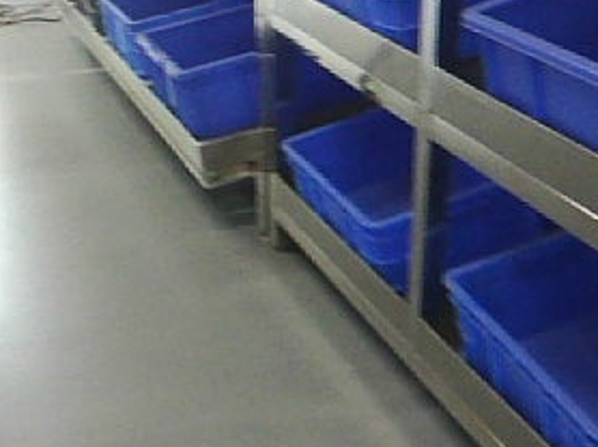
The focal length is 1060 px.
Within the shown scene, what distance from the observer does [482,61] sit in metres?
1.344

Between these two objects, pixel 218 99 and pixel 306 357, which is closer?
pixel 306 357

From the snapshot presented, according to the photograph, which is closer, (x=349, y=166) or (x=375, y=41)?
(x=375, y=41)

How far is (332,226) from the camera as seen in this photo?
1.983 meters

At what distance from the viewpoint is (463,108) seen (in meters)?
1.381

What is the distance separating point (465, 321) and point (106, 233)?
1082mm

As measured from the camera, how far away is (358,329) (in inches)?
77.16

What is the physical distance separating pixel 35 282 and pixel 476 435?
1.025 meters

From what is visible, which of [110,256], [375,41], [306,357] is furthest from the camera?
[110,256]

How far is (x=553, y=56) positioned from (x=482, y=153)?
204 mm

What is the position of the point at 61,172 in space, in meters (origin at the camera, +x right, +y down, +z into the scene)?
(-0.611, -0.131, 2.717)

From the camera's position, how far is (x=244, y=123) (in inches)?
93.23

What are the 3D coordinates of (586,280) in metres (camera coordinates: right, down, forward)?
(0.412, 0.084, 1.582)

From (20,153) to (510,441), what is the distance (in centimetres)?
183.2

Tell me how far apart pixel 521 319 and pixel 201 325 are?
0.671 m

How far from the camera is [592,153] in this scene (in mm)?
1139

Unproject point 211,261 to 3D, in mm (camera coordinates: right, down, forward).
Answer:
(-184, 79, 2245)

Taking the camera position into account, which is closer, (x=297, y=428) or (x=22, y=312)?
(x=297, y=428)

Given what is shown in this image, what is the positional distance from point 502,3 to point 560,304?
19.26 inches

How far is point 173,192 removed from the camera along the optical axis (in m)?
2.569

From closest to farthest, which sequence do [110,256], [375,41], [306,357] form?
[375,41], [306,357], [110,256]

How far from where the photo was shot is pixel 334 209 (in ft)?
6.385

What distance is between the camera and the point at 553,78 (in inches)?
46.96
